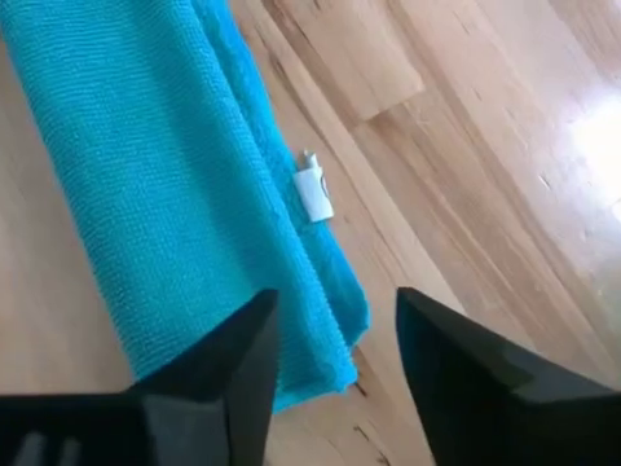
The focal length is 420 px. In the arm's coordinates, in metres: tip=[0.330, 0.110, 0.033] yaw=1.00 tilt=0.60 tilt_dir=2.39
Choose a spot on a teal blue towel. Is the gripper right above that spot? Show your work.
Teal blue towel: at (141, 79)
Spot straight below the gripper: (326, 311)
Gap right in the image ≈ -0.062 m
Gap up in the image ≈ 0.077 m
Image right, in the arm's axes = (cos(yaw), sin(yaw)) = (cos(1.00), sin(1.00)) = (0.540, 0.841)
Image up, in the arm's axes = (-sin(yaw), cos(yaw)) = (-0.841, 0.540)
Move = gap right * image right + gap up * image up = -0.062 * (0.540, 0.841) + 0.077 * (-0.841, 0.540) = (-0.098, -0.011) m
Goal = tip + move = (0.330, 0.110) + (-0.098, -0.011) = (0.232, 0.099) m
Distance to move = sqrt((-0.098)^2 + (-0.011)^2) = 0.099 m
Lined up (within 0.02 m)? 0.099 >= 0.02, so no
